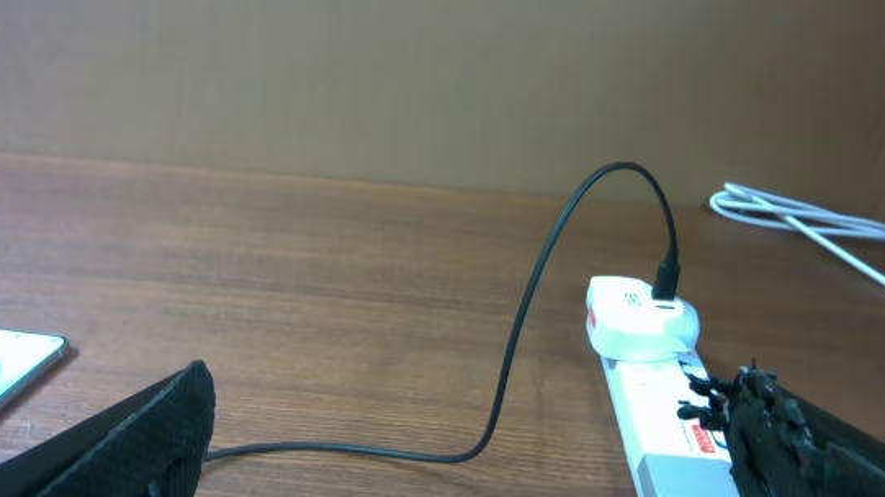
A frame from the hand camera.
Estimate the distance from the camera to the phone. Measure in m. Roughly is fine.
=> 0.32 m
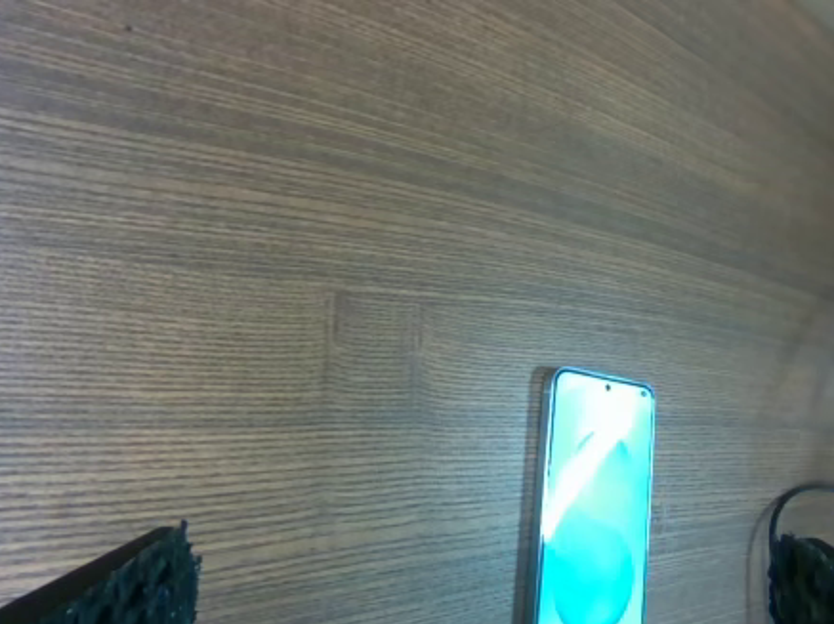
Estimate the distance from the camera to the phone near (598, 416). Measure in m. Roughly is fine.
=> 0.29 m
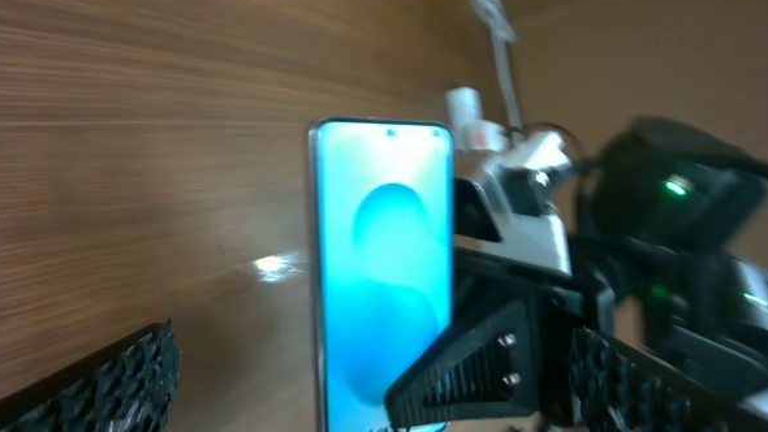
Estimate the distance from the camera to the phone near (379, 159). Measure in m. Roughly is fine.
=> 0.16 m
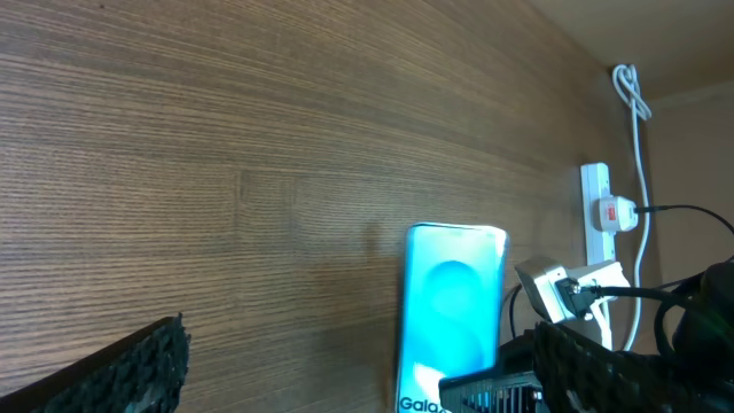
Estimate the distance from the camera to the phone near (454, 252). Measure in m. Roughly is fine.
=> 0.26 m
